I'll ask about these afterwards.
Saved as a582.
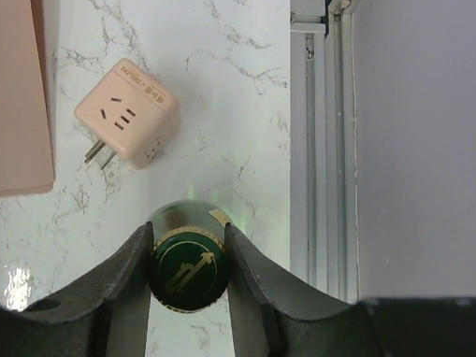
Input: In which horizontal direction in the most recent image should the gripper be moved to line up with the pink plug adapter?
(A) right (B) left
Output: B
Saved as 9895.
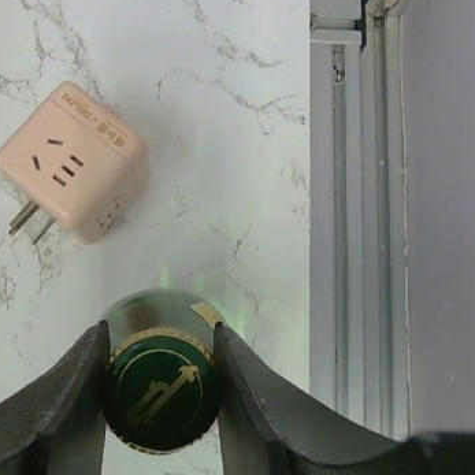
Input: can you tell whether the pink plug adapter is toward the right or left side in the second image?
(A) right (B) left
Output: B
